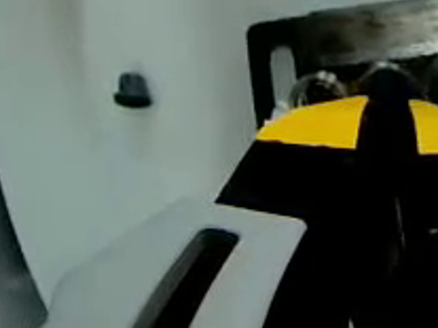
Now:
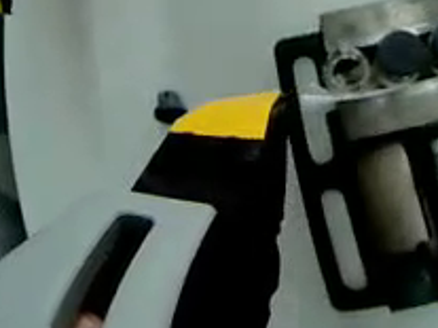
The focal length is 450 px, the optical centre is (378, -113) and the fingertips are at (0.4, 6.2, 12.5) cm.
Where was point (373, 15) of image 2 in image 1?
[364, 24]
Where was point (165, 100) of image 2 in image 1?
[128, 84]
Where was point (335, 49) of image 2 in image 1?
[311, 62]
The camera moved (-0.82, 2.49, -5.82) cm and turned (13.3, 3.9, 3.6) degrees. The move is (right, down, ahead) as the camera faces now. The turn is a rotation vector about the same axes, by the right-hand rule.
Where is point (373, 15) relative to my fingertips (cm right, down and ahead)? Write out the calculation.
Same point in image 1: (364, 24)
Lens distortion: small
Without the rotation = (364, 24) rotated by (-13.3, -3.9, -3.6) degrees = (343, 152)
Shift in y = 152 - 15 = 137 px
Pixels from centre = 152 - (-113) = 265 px
Depth = (focal length * move down - pixels from centre * move ahead) / shift = (450 * 2.49 - 265 * (-5.82)) / 137 = (1120.5 - (-1542.3)) / 137 = 2662.8 / 137 = 19.4 cm
Right of the camera ~ -0.2 cm
Down from the camera ~ 5.7 cm
From the fingertips = (right, down, depth) - fingertips = (-0.2, 5.7, 19.4) - (0.4, 6.2, 12.5) = (-0.6, -0.5, 6.9) cm
Is that point where the fingertips would close? no
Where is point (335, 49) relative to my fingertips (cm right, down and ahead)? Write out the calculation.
Same point in image 1: (311, 62)
Lens distortion: noticeable, but triangulation still works here
Without the rotation = (311, 62) rotated by (-13.3, -3.9, -3.6) degrees = (284, 206)
Shift in y = 206 - 49 = 157 px
Pixels from centre = 206 - (-113) = 319 px
Depth = (focal length * move down - pixels from centre * move ahead) / shift = (450 * 2.49 - 319 * (-5.82)) / 157 = (1120.5 - (-1856.58)) / 157 = 2977.08 / 157 = 19.0 cm
Right of the camera ~ -1.9 cm
Down from the camera ~ 7.2 cm
From the fingertips = (right, down, depth) - fingertips = (-1.9, 7.2, 19.0) - (0.4, 6.2, 12.5) = (-2.3, 1.0, 6.5) cm
Is that point where the fingertips would close? no
